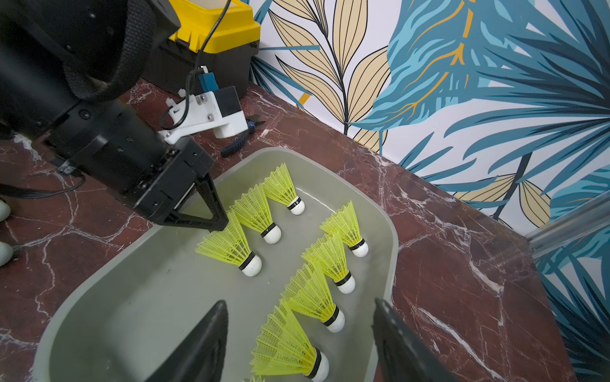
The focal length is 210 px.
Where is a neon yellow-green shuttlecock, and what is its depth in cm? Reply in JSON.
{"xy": [342, 223], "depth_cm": 32.5}
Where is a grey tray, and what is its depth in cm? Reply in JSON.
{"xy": [128, 316], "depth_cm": 22.4}
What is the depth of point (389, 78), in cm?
49.9
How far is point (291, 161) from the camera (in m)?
0.378
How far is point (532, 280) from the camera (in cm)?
42.8
